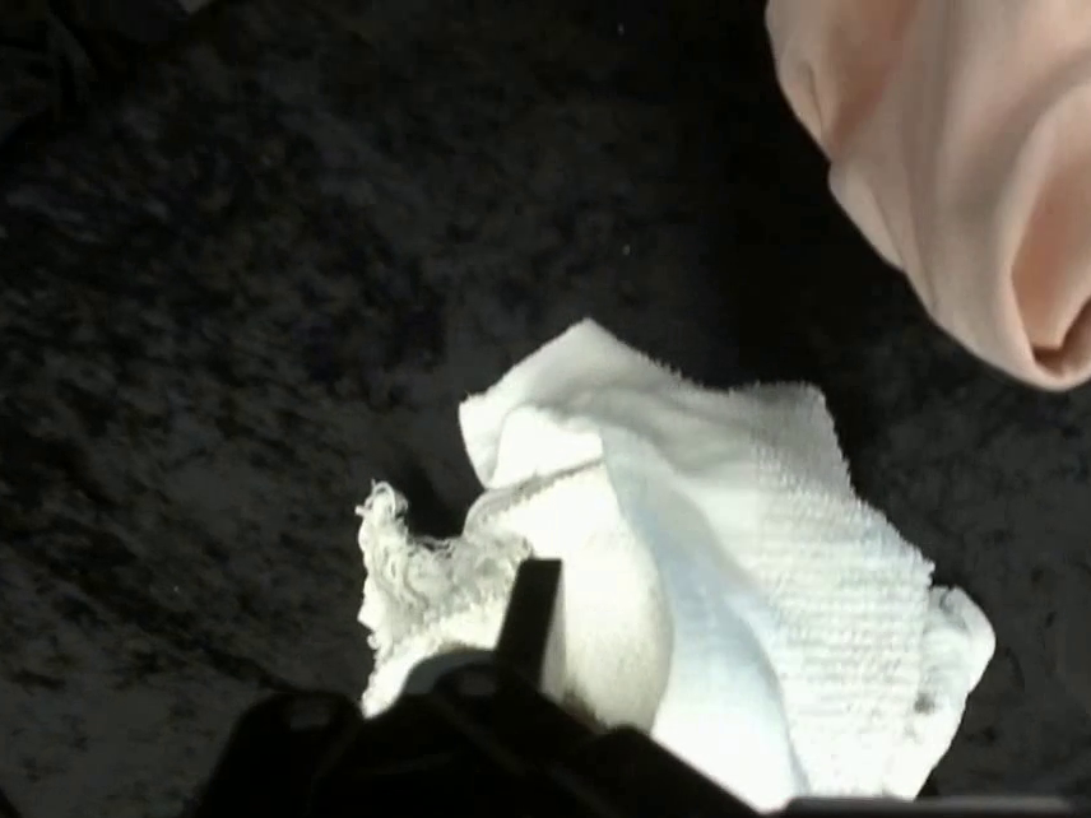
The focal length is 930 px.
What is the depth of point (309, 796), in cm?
9.3
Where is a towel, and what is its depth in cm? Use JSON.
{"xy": [679, 511], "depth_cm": 29.0}
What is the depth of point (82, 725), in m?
0.42
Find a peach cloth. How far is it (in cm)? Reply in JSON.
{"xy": [1048, 131], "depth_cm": 23.7}
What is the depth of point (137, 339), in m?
0.35
